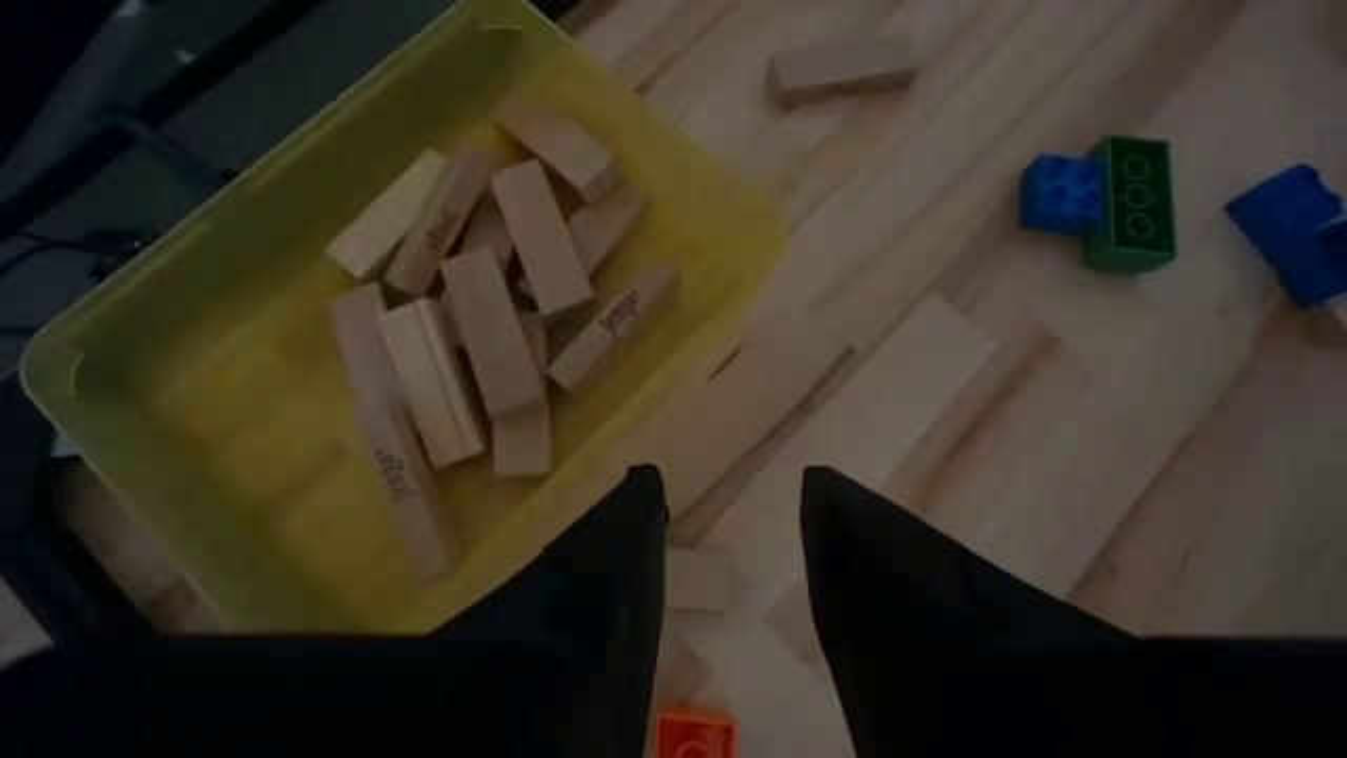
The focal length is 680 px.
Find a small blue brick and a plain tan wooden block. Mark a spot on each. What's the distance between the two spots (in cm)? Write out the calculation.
Small blue brick: pixel (1063, 180), depth ≈ 33.6 cm
Plain tan wooden block: pixel (363, 245), depth ≈ 32.3 cm
Gap across the image ≈ 34.3 cm
Depth gap = 33.6 − 32.3 = 1.3 cm
Distance = √(gap across the image² + depth gap²) = √(34.3² + 1.3²) = 34.3 cm
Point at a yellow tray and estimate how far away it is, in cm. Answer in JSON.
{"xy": [184, 377], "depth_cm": 31.9}
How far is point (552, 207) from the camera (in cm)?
31.2
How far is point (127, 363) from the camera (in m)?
0.299
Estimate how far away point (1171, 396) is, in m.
0.329
